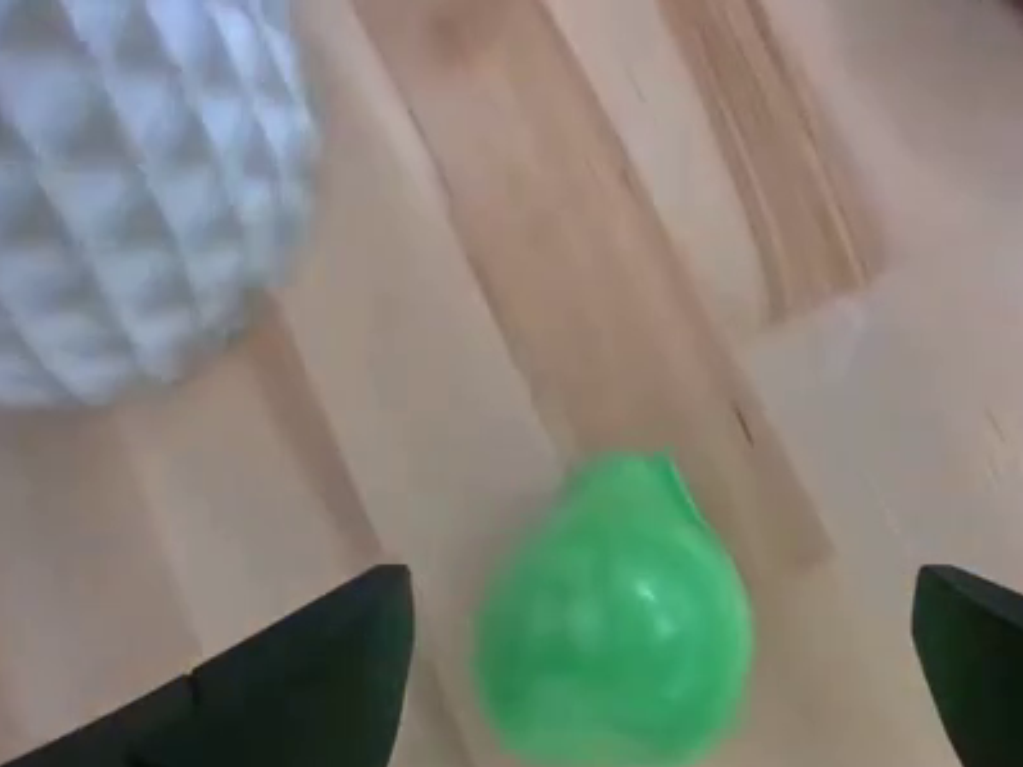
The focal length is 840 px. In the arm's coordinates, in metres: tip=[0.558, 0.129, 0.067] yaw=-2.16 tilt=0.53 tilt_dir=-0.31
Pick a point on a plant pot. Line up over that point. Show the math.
Plant pot: at (37, 178)
Spot straight below the gripper: (701, 599)
Gap right in the picture ≈ -0.097 m
Gap up in the picture ≈ 0.063 m
Picture right, in the arm's axes = (cos(yaw), sin(yaw)) = (cos(-2.16), sin(-2.16)) = (-0.556, -0.831)
Picture up, in the arm's axes = (-sin(yaw), cos(yaw)) = (0.831, -0.556)
Move = gap right × picture right + gap up × picture up = -0.097 × (-0.556, -0.831) + 0.063 × (0.831, -0.556) = (0.106, 0.046) m
Goal = tip + move = (0.558, 0.129) + (0.106, 0.046) = (0.664, 0.175) m
Length of the move = √(0.106² + 0.046²) = 0.116 m
Lined up already (within 0.02 m)? 0.116 ≥ 0.02, so no
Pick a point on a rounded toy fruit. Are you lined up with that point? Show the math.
Rounded toy fruit: at (614, 650)
Spot straight below the gripper: (701, 599)
Gap right in the picture ≈ -0.014 m
Gap up in the picture ≈ -0.008 m
Picture right, in the arm's axes = (cos(yaw), sin(yaw)) = (cos(-2.16), sin(-2.16)) = (-0.556, -0.831)
Picture up, in the arm's axes = (-sin(yaw), cos(yaw)) = (0.831, -0.556)
Move = gap right × picture right + gap up × picture up = -0.014 × (-0.556, -0.831) + (-0.008) × (0.831, -0.556) = (0.001, 0.016) m
Goal = tip + move = (0.558, 0.129) + (0.001, 0.016) = (0.559, 0.145) m
Length of the move = √(0.001² + 0.016²) = 0.016 m
Lined up (within 0.02 m)? 0.016 < 0.02, so yes
